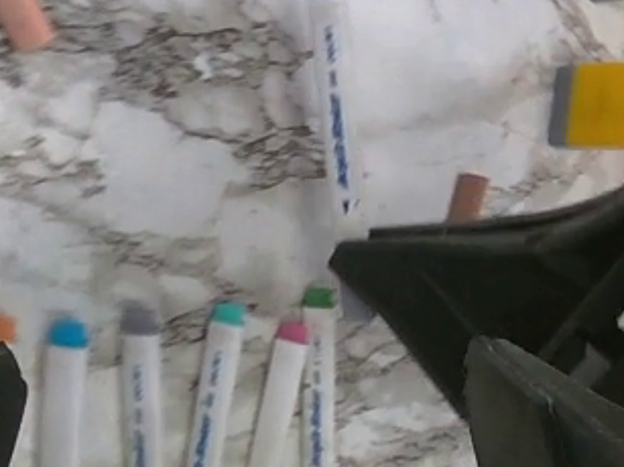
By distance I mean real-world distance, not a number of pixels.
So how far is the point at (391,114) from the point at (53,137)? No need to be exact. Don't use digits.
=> Fifteen centimetres.
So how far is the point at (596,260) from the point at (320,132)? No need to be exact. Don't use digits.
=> Thirteen centimetres.
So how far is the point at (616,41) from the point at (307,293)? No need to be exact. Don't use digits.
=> Twenty-seven centimetres.
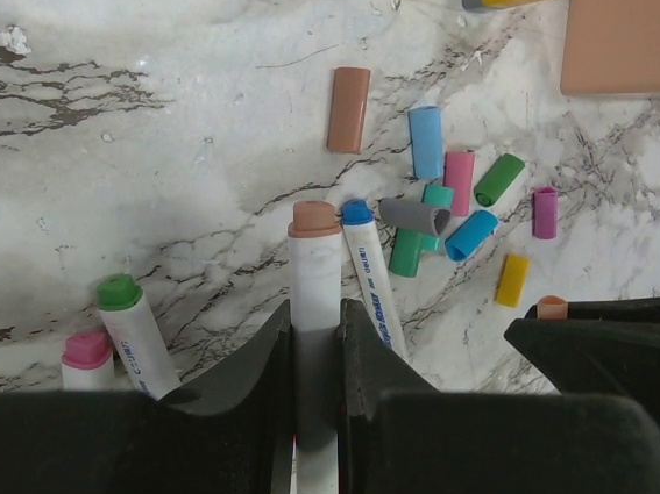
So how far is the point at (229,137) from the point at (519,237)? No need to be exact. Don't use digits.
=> Nineteen centimetres.
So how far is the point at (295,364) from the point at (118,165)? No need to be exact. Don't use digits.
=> Eight centimetres.
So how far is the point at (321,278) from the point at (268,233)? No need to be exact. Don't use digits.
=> Six centimetres.
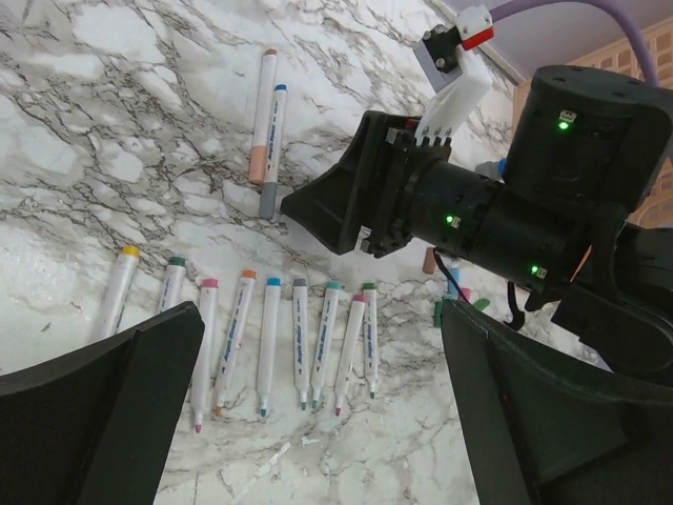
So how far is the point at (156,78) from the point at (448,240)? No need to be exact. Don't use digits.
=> Twenty-five centimetres.
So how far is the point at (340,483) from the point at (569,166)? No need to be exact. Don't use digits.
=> Thirty-two centimetres.
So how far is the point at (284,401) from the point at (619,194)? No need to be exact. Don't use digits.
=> Twenty-eight centimetres.
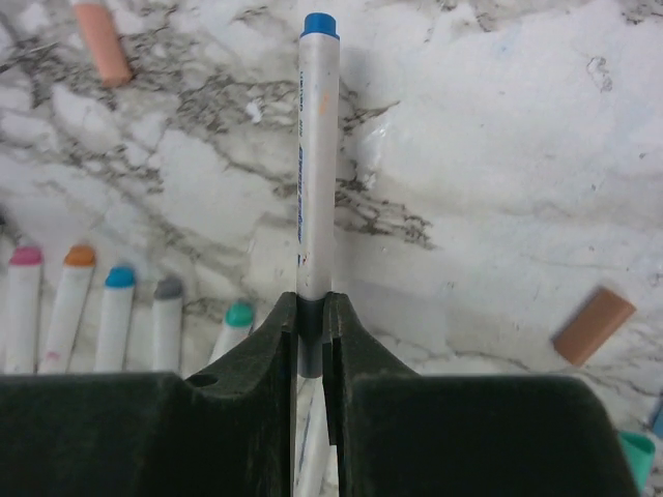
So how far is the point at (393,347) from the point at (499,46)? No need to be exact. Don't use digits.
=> Twelve centimetres.
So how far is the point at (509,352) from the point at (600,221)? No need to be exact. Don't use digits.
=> Six centimetres.
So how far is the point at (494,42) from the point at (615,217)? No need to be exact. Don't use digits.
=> Eight centimetres.
